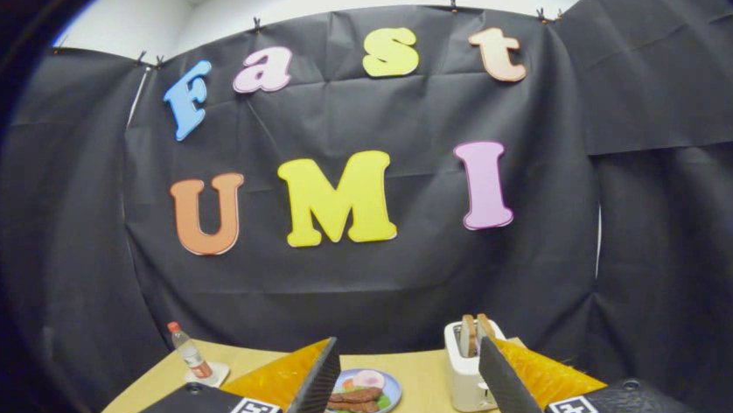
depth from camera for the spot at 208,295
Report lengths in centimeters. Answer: 86.6
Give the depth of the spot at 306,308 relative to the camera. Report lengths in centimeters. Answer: 83.7
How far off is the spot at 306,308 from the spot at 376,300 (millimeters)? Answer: 231
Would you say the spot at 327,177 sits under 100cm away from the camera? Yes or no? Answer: Yes
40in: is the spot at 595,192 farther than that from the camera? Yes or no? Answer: No
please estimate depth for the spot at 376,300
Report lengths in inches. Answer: 32.1
